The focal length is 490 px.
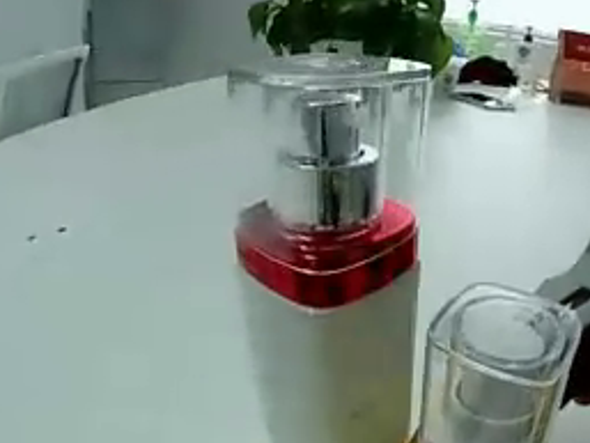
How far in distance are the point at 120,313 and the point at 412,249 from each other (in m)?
0.261

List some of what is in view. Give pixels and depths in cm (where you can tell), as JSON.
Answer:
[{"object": "round white table", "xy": [30, 311]}, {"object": "potted plant", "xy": [356, 1], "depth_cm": 75.5}, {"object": "taller bottle", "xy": [329, 311], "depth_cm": 10.4}]

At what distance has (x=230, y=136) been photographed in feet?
2.359

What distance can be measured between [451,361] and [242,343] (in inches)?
8.35

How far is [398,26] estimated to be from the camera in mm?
771

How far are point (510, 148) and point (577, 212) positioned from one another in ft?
0.814

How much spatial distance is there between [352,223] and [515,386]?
0.161 ft

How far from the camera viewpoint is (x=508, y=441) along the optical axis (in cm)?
8.4

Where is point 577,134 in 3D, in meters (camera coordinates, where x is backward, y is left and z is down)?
(-0.775, -0.507, -0.173)

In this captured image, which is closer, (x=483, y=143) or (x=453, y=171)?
(x=453, y=171)

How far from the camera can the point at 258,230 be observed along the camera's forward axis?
0.376 feet

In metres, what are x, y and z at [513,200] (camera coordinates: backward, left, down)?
(-0.466, -0.224, -0.024)

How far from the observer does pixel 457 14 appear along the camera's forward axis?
7.015 ft

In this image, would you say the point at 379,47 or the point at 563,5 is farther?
the point at 563,5

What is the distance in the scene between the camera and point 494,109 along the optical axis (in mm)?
938

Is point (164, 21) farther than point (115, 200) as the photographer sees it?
Yes

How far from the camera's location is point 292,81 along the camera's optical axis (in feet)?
0.309

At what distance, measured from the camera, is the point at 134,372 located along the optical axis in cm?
26.4
